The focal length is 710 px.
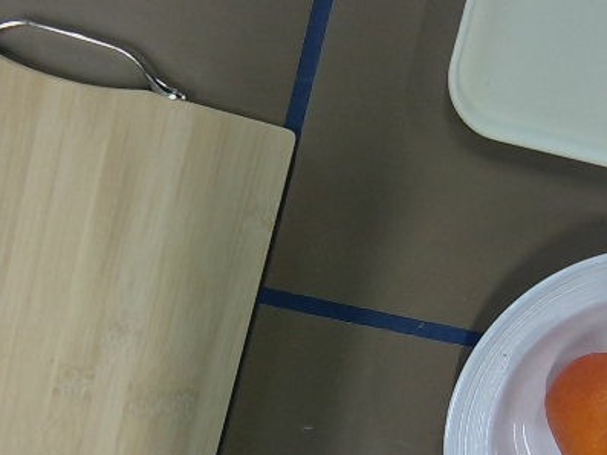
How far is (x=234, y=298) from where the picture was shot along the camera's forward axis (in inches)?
15.67

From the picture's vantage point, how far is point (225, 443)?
42.4 cm

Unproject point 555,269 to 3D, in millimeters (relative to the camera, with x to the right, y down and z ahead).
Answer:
(154, 26, 424)

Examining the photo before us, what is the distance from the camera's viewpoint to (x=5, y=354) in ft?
1.287

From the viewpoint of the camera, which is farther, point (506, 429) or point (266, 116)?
point (506, 429)

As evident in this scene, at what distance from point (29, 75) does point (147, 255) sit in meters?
0.110

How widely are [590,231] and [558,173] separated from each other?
0.042 metres

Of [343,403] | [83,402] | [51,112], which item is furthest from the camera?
[343,403]

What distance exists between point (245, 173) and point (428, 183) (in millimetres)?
106

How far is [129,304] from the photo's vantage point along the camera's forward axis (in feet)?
1.288

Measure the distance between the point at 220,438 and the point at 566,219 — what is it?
0.801 ft

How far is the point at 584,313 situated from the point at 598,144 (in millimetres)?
100

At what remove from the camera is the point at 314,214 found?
40.4 cm

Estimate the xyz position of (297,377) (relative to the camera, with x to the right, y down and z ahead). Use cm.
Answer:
(-0.4, 9.0, 42.2)

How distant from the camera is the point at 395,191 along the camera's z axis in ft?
1.331

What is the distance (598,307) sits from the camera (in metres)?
0.407

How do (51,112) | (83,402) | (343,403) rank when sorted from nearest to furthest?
(51,112) < (83,402) < (343,403)

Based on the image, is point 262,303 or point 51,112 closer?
point 51,112

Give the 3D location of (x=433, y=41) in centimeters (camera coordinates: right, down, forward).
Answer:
(7.2, -10.4, 39.2)

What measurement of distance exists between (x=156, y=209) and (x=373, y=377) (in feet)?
0.535

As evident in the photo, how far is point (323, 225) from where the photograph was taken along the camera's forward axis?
0.406 m

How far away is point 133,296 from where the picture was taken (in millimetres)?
392

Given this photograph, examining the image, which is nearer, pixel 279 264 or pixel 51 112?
pixel 51 112
